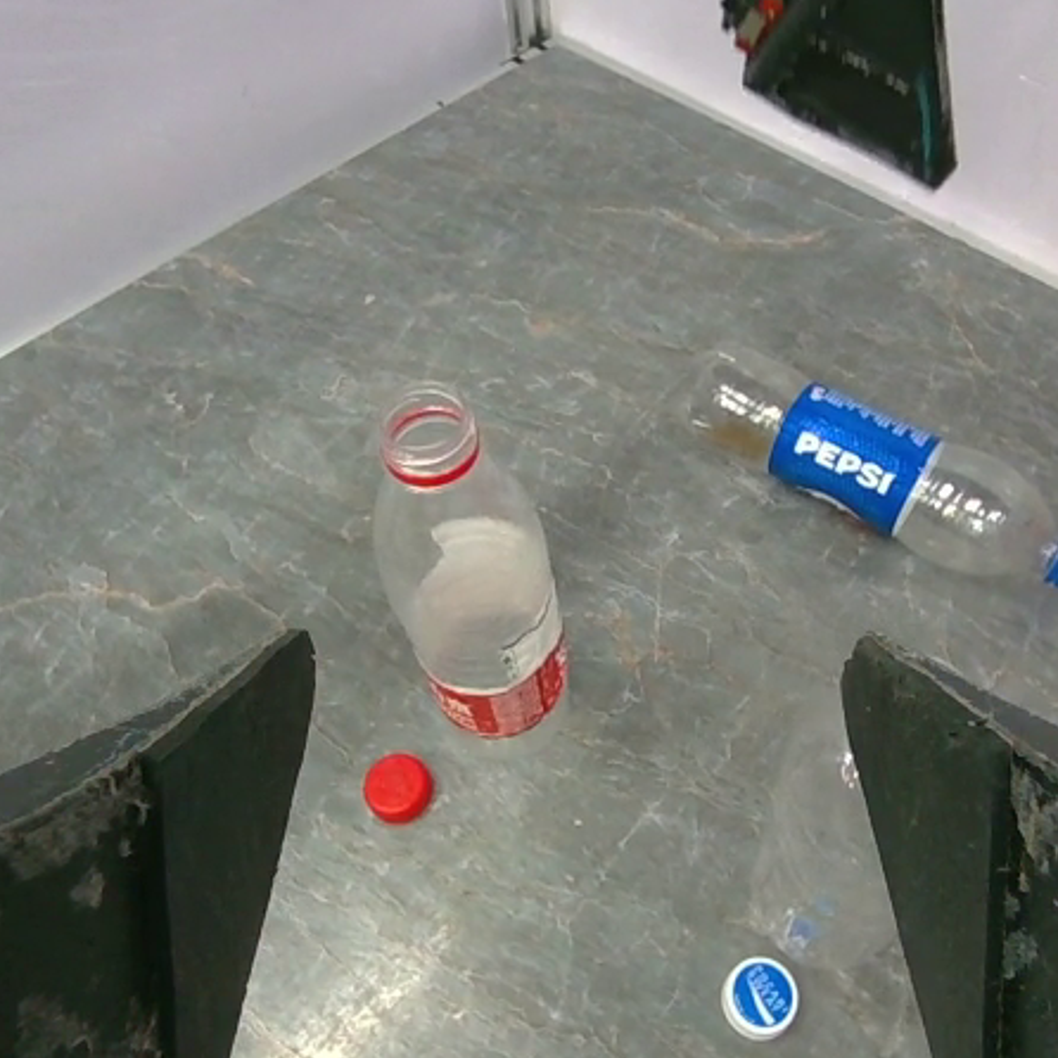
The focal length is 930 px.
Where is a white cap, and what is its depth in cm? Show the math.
Location: (760, 997)
Edges: (722, 998), (798, 998)
Apparent size = 798 - 722 = 76 px
True size ≈ 3.1 cm
Distance = focal length * true size / apparent size = 930 * 3.1 / 76 = 37.9 cm
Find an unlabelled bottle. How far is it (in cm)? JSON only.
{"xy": [821, 838], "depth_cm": 42.9}
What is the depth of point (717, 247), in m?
0.666
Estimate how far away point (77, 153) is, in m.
0.670
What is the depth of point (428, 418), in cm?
29.7
